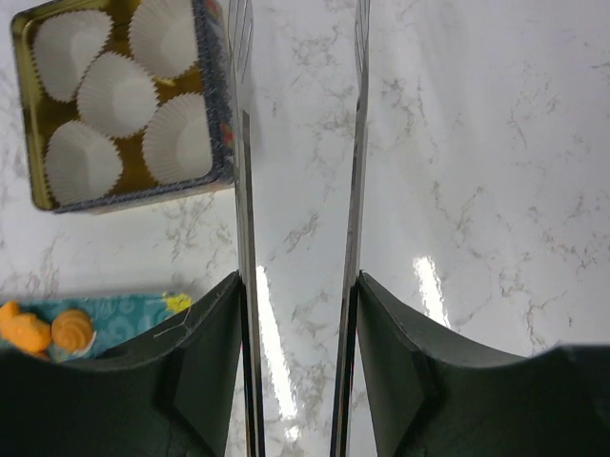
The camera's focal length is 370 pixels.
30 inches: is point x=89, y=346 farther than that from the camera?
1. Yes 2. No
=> 2
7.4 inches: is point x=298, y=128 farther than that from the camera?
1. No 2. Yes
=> 2
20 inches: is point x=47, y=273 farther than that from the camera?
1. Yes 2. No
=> 2
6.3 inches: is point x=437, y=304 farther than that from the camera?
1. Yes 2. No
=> 1
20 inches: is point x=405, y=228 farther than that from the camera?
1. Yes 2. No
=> 2
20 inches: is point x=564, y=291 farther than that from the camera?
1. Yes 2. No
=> 2
